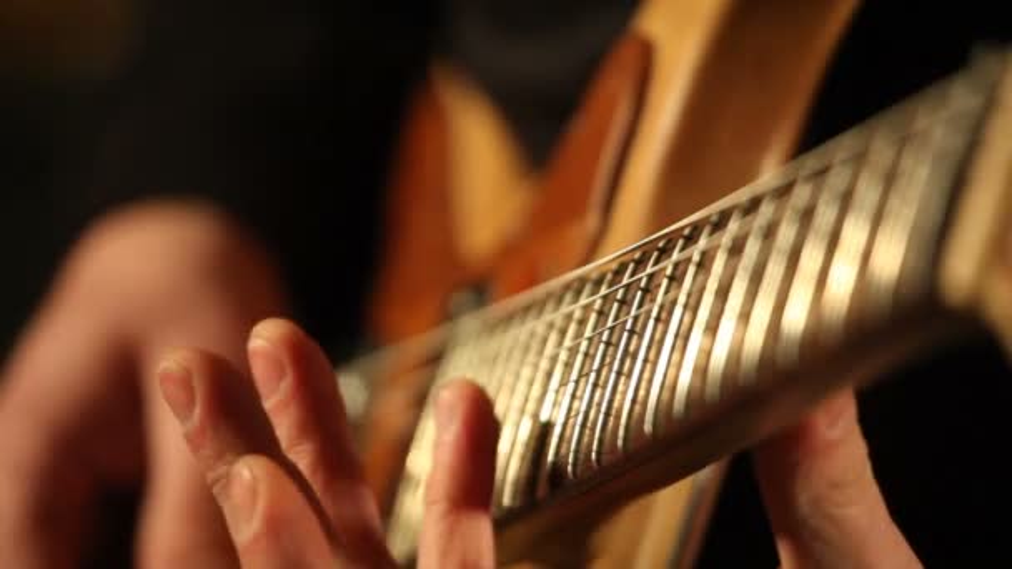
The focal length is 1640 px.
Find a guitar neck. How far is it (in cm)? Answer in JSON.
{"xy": [716, 316], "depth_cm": 58.7}
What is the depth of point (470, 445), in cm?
64.3
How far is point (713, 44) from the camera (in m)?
0.743
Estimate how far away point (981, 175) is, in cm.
50.0
